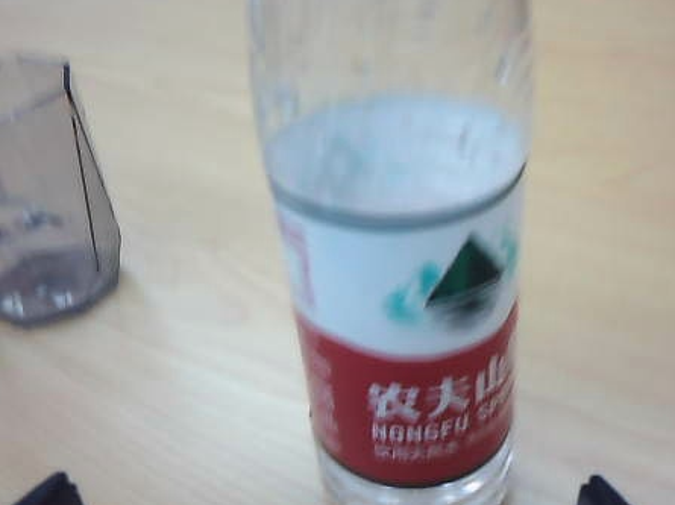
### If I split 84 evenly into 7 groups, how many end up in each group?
Each group would have 12, since 84 divided by 7 is 12.

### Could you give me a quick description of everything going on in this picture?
A clear bottle with a red and white label stands on a light wood-look surface, with some liquid inside it. To its left is a transparent, faceted cup that is partly cut off by the edge of the picture. Dark tips, probably the gripper's, poke in at the two bottom corners, and the image is a bit blurry.

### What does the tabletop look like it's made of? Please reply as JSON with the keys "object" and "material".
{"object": "tabletop", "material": "light wood or wood-look laminate"}

### What's the straight distance from the bottle near 401,252 over to the spot at pixel 272,38?
Close to 5.2 cm.

